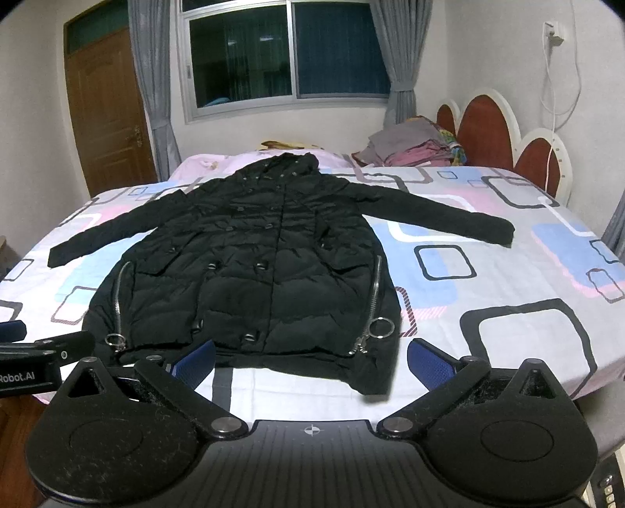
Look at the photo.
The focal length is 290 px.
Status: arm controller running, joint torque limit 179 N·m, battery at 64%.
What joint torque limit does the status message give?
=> The joint torque limit is 179 N·m.
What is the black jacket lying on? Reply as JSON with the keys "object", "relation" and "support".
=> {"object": "black jacket", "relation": "on", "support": "bed"}
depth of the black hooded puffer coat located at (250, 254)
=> 46 centimeters
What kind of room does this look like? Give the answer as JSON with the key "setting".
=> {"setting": "bedroom"}
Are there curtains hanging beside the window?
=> Yes, there are.
